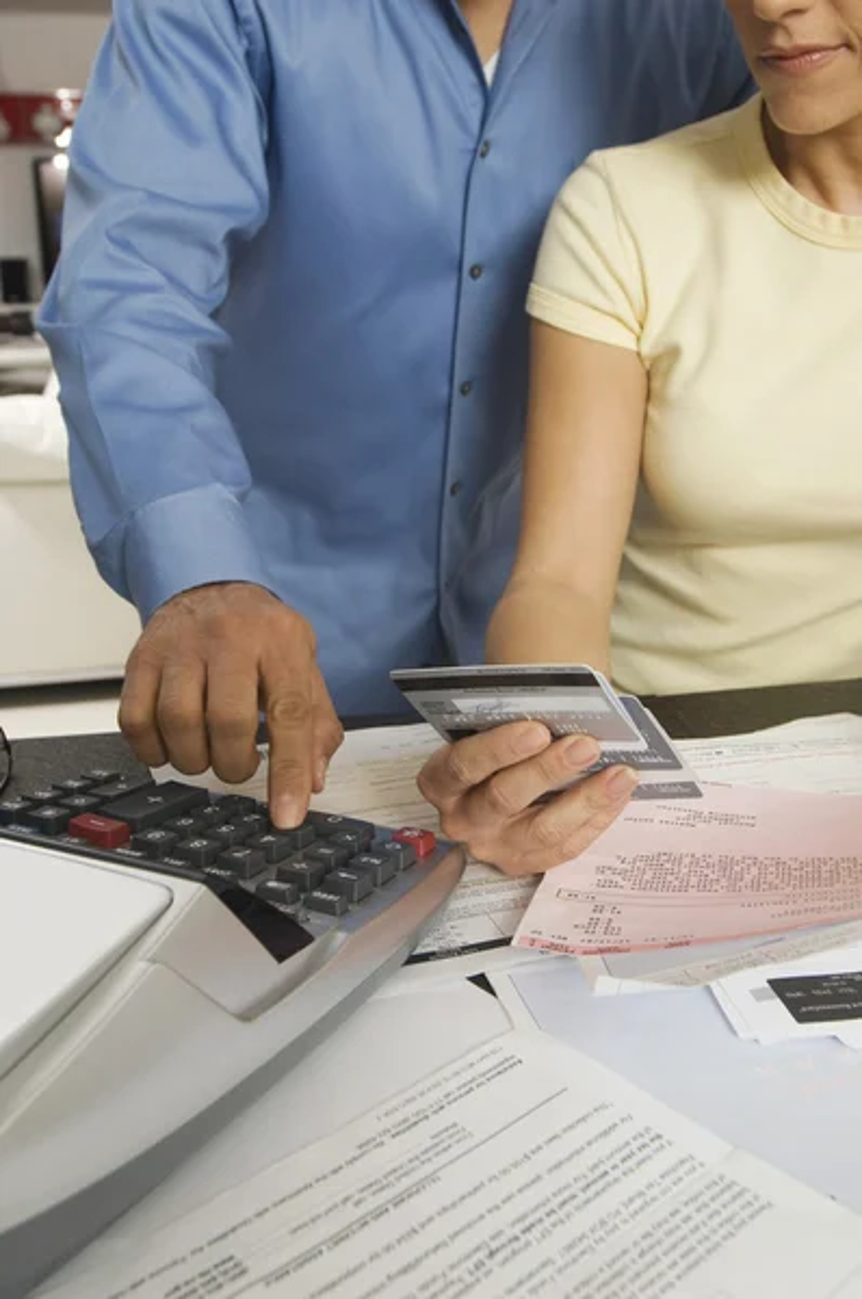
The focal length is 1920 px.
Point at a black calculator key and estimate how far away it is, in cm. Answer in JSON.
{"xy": [157, 804], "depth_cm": 75.1}
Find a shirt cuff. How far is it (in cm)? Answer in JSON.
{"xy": [189, 546], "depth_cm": 90.4}
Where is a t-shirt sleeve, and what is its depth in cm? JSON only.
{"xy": [590, 265], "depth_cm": 107.3}
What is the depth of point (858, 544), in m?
1.123
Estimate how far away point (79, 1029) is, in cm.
60.1
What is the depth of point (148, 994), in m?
0.618
